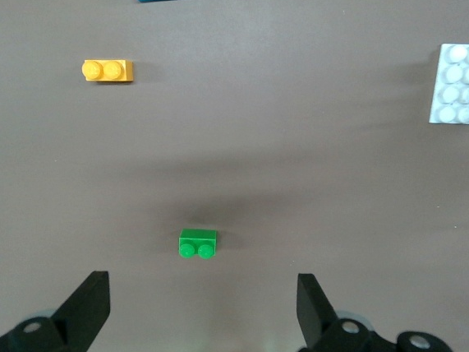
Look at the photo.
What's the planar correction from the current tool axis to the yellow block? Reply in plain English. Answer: 181 mm to the left and 167 mm up to line up with the yellow block.
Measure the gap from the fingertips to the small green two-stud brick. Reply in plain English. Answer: 382 mm.
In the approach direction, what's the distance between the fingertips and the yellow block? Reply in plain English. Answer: Roughly 318 mm.
